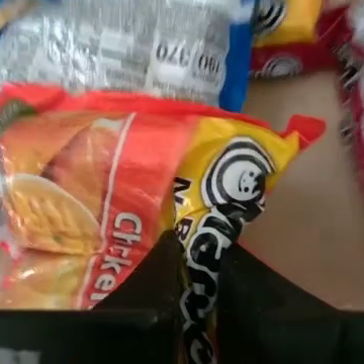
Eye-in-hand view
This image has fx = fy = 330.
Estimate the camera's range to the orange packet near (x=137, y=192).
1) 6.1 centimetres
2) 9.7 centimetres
2)
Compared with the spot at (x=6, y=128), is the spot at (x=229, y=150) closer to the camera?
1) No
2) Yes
2)
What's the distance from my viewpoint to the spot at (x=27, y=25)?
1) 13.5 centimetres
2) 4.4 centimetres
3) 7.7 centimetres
1)
